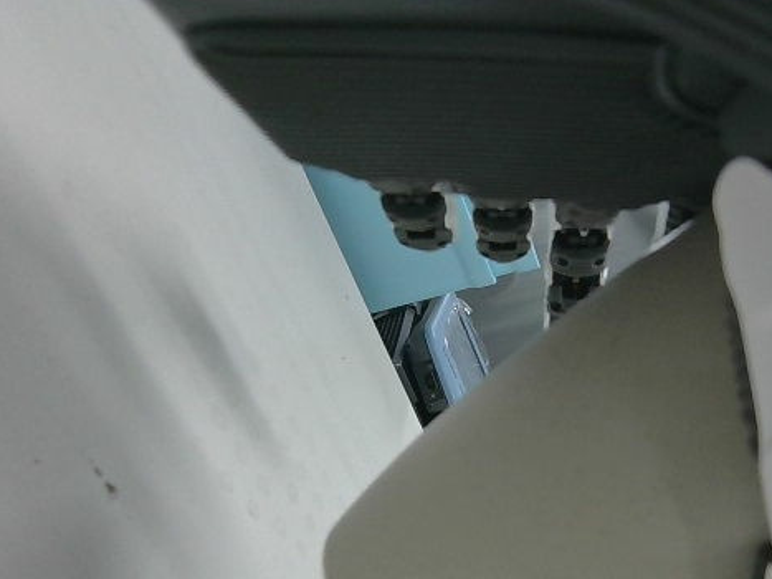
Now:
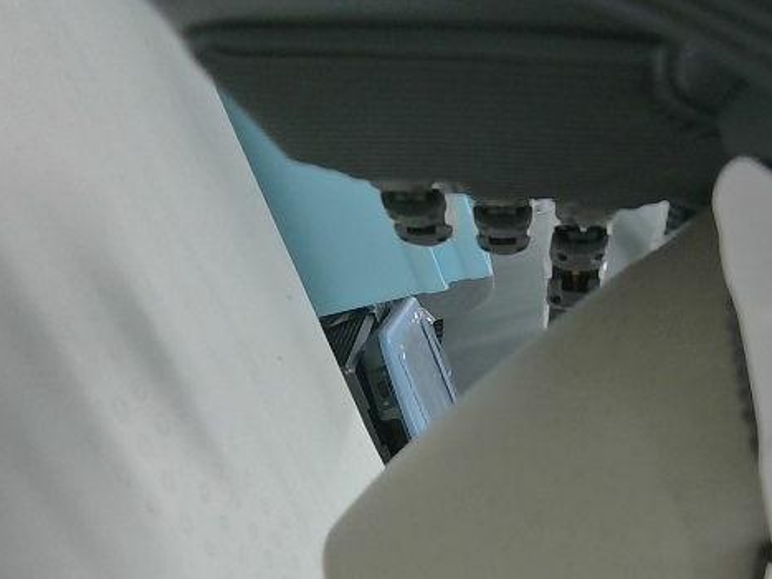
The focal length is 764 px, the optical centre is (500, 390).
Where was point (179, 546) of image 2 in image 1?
[275, 547]
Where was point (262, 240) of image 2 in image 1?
[319, 242]
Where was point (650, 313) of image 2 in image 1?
moved
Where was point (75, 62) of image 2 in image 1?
[152, 77]
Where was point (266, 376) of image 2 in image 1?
[333, 376]
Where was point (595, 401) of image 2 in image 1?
moved
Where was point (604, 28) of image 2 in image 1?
on the gripper
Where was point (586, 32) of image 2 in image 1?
on the gripper
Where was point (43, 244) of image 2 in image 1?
[142, 260]
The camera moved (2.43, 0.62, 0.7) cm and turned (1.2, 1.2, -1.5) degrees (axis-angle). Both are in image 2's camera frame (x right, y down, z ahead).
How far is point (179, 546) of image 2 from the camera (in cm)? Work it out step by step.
Same point in image 1: (275, 547)
Lens distortion: small
Without the rotation = (275, 547) rotated by (-1.2, -1.2, 1.5) degrees = (252, 559)
Parallax in x = 252 - 179 = 73 px
Pixels from centre = 252 - 500 = -248 px
Depth = (focal length * move right - pixels from centre * move ahead) / parallax = (764 * 2.43 - (-248) * 0.7) / 73 = (1856.52 - (-173.6)) / 73 = 2030.12 / 73 = 27.8 cm
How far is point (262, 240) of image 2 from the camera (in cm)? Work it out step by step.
Same point in image 1: (319, 242)
Lens distortion: small
Without the rotation = (319, 242) rotated by (-1.2, -1.2, 1.5) degrees = (306, 253)
Parallax in x = 306 - 262 = 44 px
Pixels from centre = 306 - 500 = -194 px
Depth = (focal length * move right - pixels from centre * move ahead) / parallax = (764 * 2.43 - (-194) * 0.7) / 44 = (1856.52 - (-135.8)) / 44 = 1992.32 / 44 = 45.3 cm
